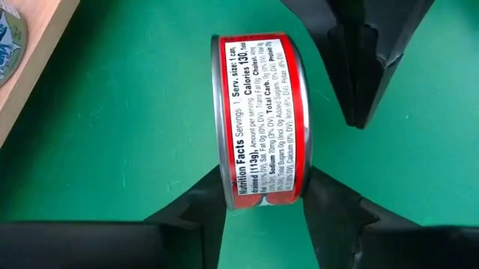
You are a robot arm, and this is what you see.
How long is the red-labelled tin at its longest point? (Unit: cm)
6.8 cm, roughly.
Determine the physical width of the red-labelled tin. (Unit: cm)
Approximately 3.3 cm.
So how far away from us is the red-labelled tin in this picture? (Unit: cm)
Looks like 8.6 cm.
